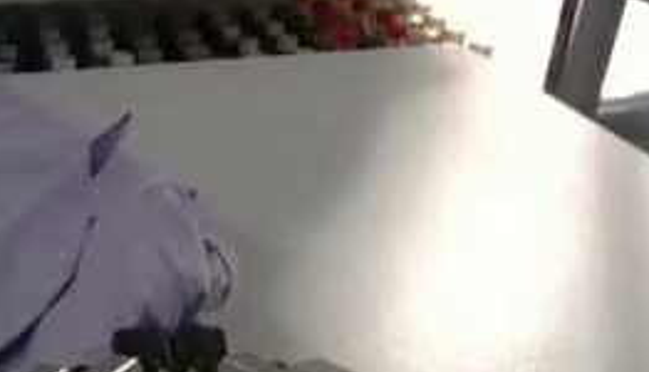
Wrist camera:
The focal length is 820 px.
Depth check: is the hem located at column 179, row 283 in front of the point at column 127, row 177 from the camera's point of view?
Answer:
Yes.
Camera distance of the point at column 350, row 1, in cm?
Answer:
The depth is 135.6 centimetres.
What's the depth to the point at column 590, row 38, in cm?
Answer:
Roughly 117.7 centimetres.
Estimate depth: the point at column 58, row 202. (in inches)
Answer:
I'd estimate 15.4 inches.
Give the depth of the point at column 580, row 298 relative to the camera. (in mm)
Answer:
That's 393 millimetres.
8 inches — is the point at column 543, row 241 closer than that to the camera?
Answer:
No.
